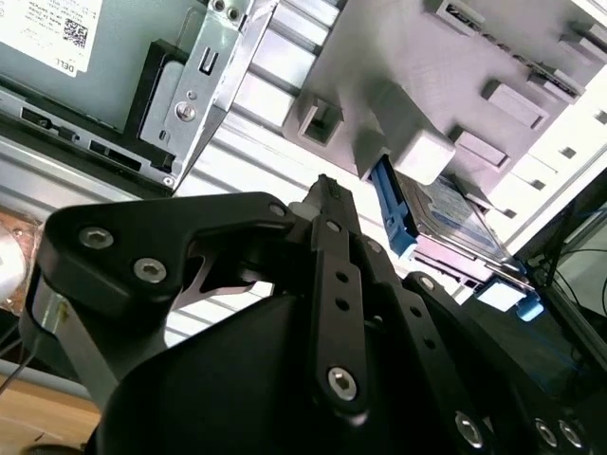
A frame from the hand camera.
Query: Seen from the camera, which is farther off, point <376, 245> or point <146, 111>?
1. point <146, 111>
2. point <376, 245>
Result: 1.
Query: How far is point <285, 282> from me, looking through this camera?
1. 11.1 cm
2. 6.3 cm
Result: 1.
Query: In terms of distance to the camera, which is greater: point <459, 31> or point <343, 354>?
1. point <459, 31>
2. point <343, 354>
Result: 1.
Query: What's the camera's distance to point <604, 223>?
1. 57.5 cm
2. 27.7 cm
3. 13.3 cm
4. 119.4 cm
Result: 4.
Query: How much distance separates the camera from point <352, 212>?
1. 25.9 cm
2. 46.7 cm
3. 14.3 cm
Result: 3.
Query: What's the length of the vector from point <343, 354> to point <376, 245>?
1. 15.1 cm
2. 9.8 cm
3. 6.3 cm
Result: 3.
